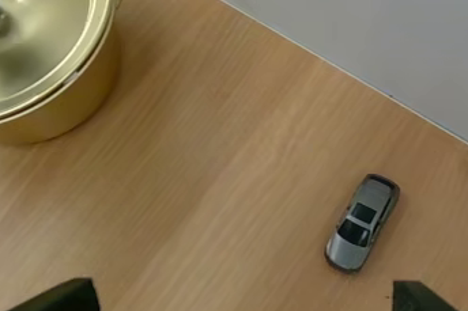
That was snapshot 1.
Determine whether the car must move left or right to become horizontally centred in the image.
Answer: left
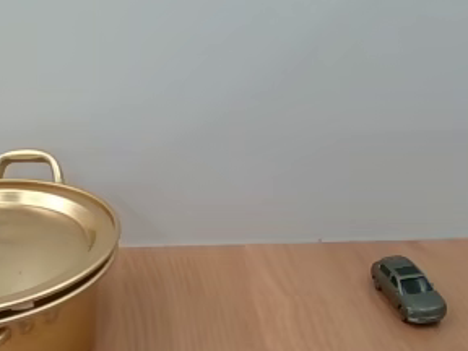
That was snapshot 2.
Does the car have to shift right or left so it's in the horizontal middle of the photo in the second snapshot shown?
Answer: left
